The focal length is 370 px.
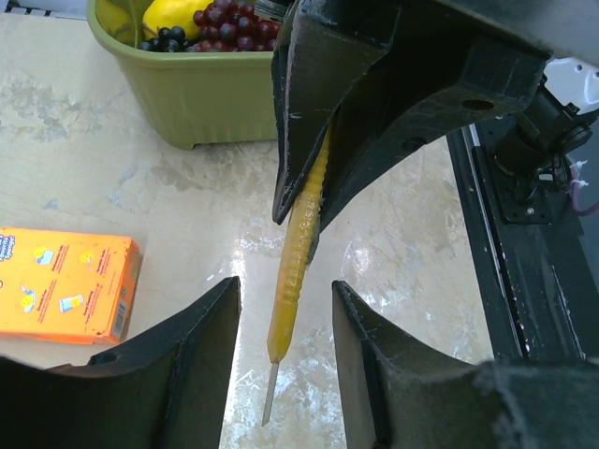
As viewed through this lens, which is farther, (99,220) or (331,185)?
(99,220)

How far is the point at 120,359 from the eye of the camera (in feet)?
0.232

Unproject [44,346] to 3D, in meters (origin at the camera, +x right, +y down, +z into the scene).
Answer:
(-0.265, 0.121, 0.366)

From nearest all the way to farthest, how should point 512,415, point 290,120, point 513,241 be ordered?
point 512,415 → point 290,120 → point 513,241

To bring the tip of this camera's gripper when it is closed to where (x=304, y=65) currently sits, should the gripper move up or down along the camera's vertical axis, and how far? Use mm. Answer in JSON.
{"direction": "up", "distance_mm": 67}

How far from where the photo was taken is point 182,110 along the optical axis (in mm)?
407

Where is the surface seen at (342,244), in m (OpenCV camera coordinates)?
(0.045, 0.021, 0.454)

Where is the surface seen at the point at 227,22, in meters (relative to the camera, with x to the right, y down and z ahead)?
(-0.102, -0.269, 0.476)

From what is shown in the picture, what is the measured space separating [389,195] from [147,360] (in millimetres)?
452

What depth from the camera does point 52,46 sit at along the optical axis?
21.52 inches

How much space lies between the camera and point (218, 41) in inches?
18.70

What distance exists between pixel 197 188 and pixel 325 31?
16.21 inches

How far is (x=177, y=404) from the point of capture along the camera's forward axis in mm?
72

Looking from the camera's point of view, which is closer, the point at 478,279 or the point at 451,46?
the point at 451,46

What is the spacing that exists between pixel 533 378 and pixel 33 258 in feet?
1.449

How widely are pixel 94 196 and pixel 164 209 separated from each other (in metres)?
0.086

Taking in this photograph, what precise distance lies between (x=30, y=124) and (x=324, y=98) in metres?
0.535

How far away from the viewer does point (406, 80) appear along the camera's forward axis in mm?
111

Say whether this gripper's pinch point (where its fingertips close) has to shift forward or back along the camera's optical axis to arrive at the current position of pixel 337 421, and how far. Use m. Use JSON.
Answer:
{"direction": "forward", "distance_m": 0.217}

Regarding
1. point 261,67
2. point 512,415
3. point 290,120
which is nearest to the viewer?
point 512,415

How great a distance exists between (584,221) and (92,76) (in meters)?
0.732

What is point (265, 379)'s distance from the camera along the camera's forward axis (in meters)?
0.376

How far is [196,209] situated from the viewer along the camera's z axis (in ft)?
1.487

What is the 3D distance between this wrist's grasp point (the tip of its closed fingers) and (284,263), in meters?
0.011

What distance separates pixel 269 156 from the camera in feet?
1.642

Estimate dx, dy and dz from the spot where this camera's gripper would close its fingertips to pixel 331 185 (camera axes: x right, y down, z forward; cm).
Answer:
(1.9, -4.2, 0.8)

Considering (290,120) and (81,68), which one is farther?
(81,68)
